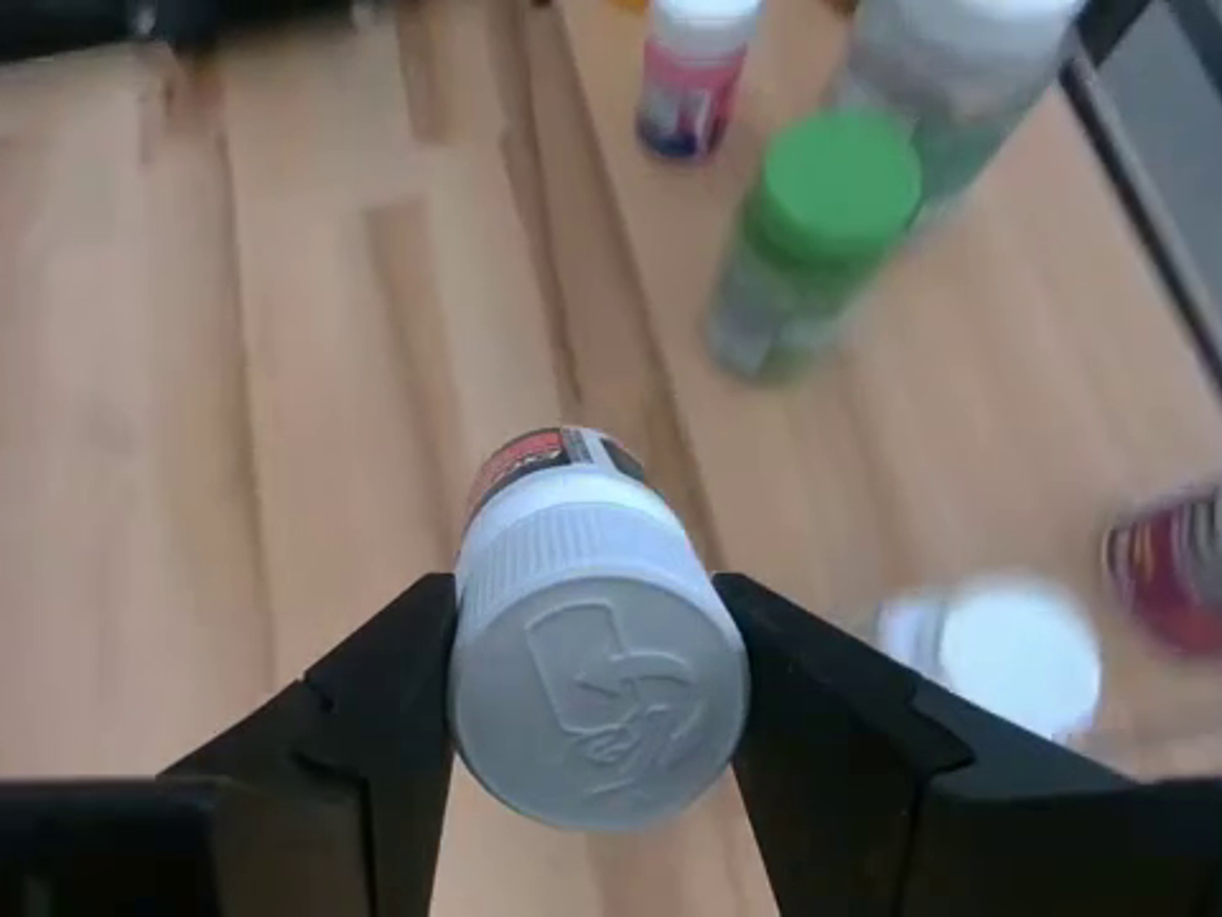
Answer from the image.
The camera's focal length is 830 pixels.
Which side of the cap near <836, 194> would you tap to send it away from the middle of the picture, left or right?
left
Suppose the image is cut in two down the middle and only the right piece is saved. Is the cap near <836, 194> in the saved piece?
yes
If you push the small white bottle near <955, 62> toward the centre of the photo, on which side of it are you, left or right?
right
